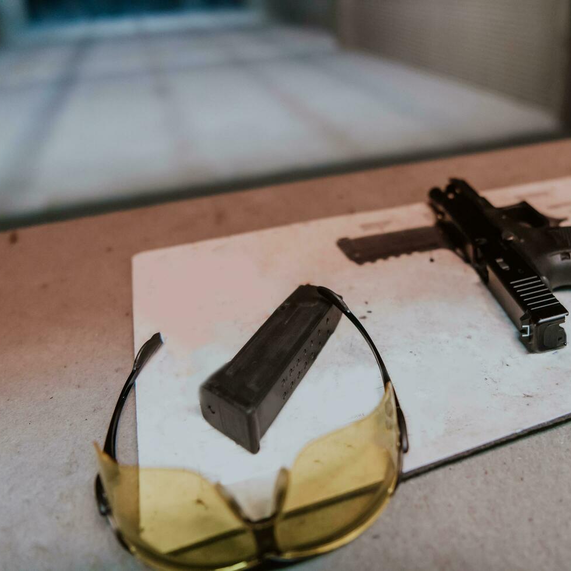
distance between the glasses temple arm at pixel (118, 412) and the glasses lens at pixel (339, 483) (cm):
11.3
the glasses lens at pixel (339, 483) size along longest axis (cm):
8.0
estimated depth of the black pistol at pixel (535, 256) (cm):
39.6
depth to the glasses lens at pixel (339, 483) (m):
0.290
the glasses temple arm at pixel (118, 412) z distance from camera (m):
0.325
